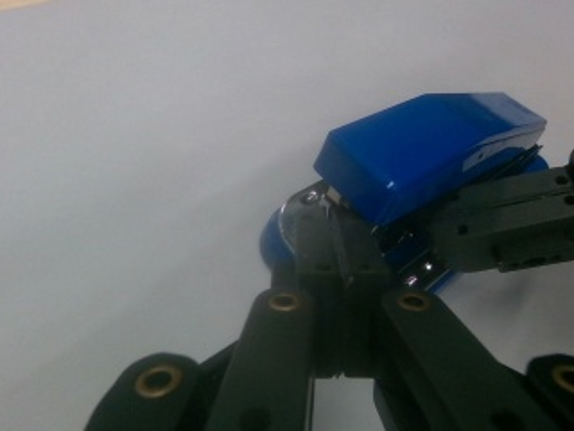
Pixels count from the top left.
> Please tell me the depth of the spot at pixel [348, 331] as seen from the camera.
Around 7.3 centimeters.
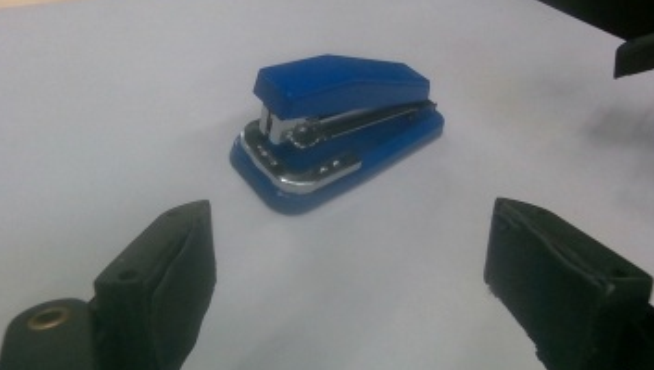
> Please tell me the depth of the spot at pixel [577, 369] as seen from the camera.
Around 7.1 centimeters.
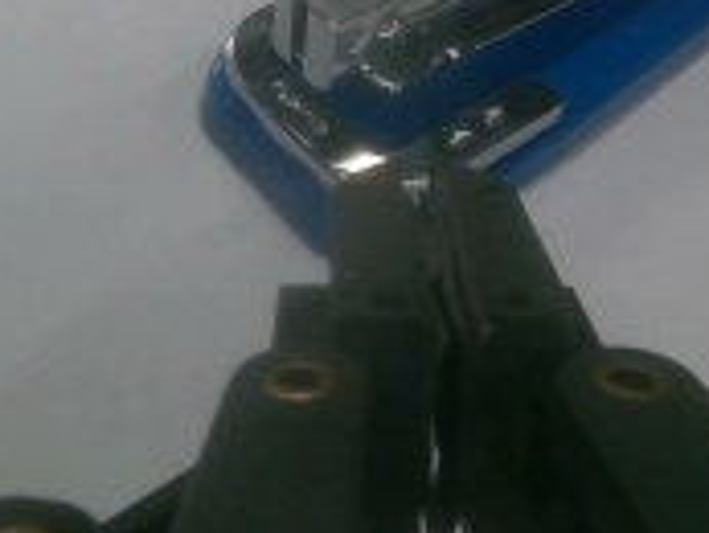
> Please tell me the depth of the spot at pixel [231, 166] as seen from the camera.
Around 16.9 centimeters.
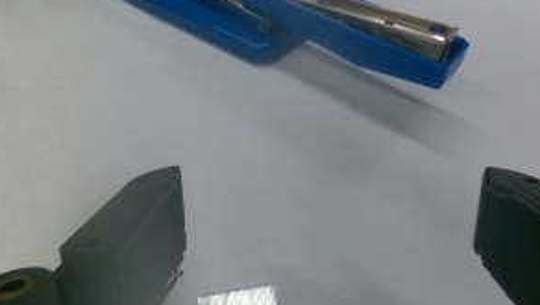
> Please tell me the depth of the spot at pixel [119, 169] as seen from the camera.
Around 16.6 centimeters.
